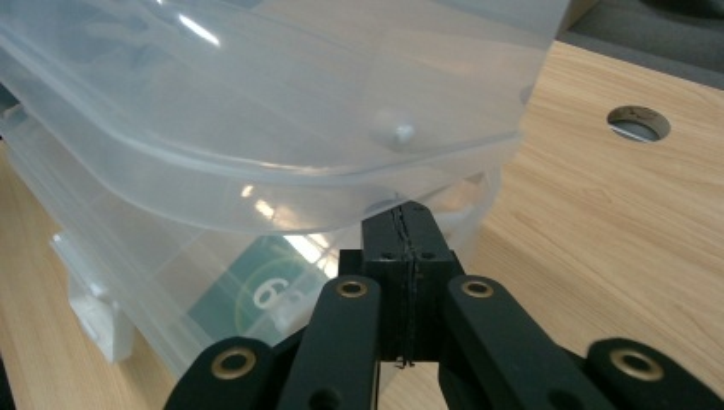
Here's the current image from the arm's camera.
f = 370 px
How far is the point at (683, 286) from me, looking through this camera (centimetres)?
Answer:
24 centimetres
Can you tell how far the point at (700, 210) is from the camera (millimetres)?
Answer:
274 millimetres
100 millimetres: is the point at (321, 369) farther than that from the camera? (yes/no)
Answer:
no
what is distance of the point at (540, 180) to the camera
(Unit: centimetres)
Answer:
31 centimetres
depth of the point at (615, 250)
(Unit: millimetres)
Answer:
265 millimetres
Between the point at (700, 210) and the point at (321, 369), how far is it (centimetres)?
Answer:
34 centimetres
